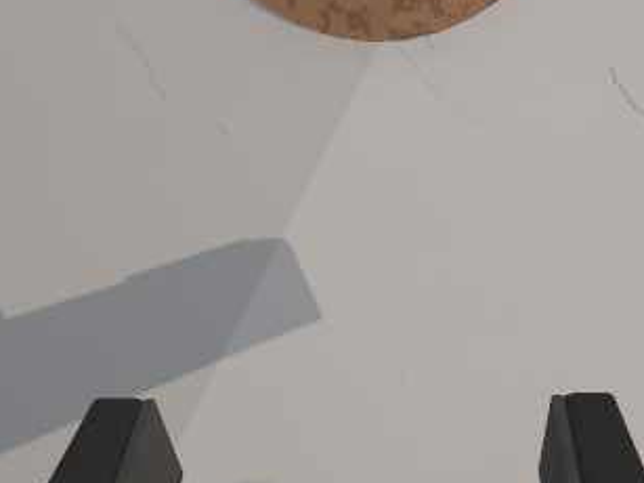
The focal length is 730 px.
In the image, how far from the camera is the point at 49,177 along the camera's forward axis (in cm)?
19.6

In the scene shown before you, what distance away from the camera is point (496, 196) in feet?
0.605

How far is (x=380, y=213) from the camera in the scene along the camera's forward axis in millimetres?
189

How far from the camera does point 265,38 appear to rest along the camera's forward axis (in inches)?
7.09

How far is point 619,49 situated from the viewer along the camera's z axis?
17.1 centimetres

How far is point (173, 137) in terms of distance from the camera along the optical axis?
0.621 feet

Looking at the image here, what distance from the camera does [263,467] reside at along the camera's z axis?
0.215 m

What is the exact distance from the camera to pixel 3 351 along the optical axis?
8.34 inches

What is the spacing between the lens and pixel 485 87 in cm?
17.7
